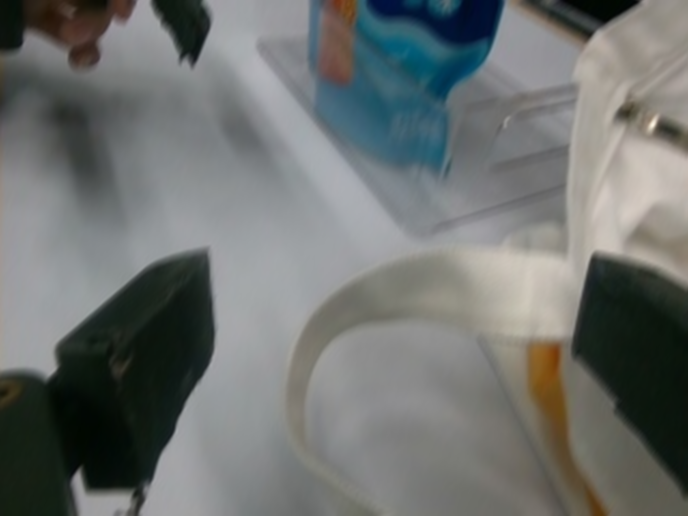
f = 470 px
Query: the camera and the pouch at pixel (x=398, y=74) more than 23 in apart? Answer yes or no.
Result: no
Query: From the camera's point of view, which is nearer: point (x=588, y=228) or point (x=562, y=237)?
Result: point (x=588, y=228)
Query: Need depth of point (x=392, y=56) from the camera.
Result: 9.5 in
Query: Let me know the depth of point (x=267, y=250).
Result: 9.5 in
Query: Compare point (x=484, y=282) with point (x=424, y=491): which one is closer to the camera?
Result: point (x=484, y=282)
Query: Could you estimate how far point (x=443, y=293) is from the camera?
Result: 4.9 in
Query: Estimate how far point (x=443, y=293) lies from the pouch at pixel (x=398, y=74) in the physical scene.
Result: 6.1 in
